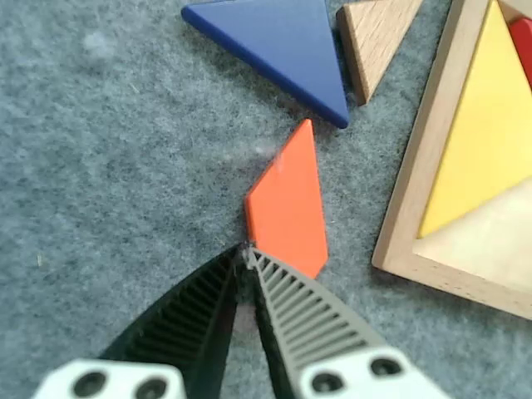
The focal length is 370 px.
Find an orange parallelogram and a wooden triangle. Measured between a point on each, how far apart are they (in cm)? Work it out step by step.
Orange parallelogram: pixel (287, 204), depth: about 12.1 cm
Wooden triangle: pixel (374, 34), depth: about 12.6 cm
Difference in the image plane: about 6.4 cm
Depth difference = 12.6 - 12.1 = 0.5 cm
Distance = sqrt(difference in the image plane^2 + depth difference^2) = sqrt(6.4^2 + 0.5^2) = 6.4 cm
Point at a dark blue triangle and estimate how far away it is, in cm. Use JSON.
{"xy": [278, 42], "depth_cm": 11.9}
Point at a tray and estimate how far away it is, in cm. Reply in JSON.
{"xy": [416, 166], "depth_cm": 13.4}
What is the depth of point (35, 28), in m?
0.11
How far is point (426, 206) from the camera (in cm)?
13.4
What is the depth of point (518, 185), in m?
0.15
